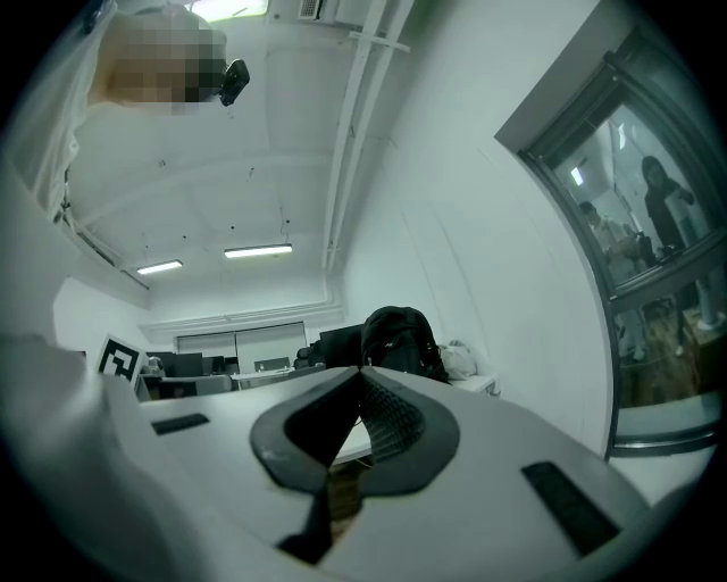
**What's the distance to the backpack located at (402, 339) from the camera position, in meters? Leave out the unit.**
0.671

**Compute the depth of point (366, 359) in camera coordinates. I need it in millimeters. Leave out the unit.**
685

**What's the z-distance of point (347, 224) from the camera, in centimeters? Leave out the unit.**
287.7

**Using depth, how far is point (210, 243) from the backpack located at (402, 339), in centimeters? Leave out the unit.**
383.9

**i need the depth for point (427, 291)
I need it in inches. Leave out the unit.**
48.2

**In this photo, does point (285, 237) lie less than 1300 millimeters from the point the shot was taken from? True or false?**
false

